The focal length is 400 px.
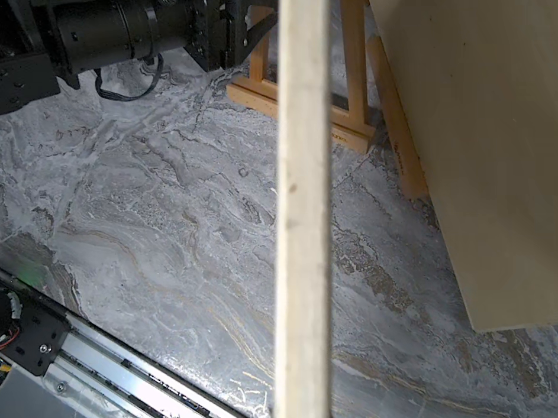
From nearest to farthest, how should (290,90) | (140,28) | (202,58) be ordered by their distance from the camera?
(290,90)
(140,28)
(202,58)

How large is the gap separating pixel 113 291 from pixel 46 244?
12.5 cm

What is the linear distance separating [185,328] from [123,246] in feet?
0.450

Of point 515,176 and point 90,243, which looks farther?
point 90,243

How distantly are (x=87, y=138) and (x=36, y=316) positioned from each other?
239 mm

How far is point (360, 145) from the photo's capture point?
47.5cm

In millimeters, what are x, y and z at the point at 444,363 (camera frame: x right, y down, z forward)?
(182, 159, 420)

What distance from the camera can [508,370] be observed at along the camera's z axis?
15.87 inches

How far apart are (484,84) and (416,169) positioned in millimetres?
122

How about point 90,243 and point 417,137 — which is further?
point 90,243

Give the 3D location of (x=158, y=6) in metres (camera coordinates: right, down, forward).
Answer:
(-0.098, -0.155, 0.342)

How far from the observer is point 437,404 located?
0.411 m

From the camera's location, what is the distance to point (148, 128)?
0.587 metres

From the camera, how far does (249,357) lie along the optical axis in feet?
1.543

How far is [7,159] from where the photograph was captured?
2.065ft

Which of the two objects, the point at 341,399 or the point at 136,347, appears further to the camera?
the point at 136,347

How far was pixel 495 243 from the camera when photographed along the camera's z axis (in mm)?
335

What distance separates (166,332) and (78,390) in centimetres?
12.7

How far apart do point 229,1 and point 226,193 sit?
230 millimetres

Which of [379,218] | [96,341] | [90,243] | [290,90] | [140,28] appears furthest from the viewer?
[90,243]

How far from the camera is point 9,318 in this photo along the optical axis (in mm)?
531

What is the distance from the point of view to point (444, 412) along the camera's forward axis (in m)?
0.408

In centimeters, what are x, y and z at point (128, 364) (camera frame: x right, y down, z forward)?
(-18.7, 18.2, 50.8)
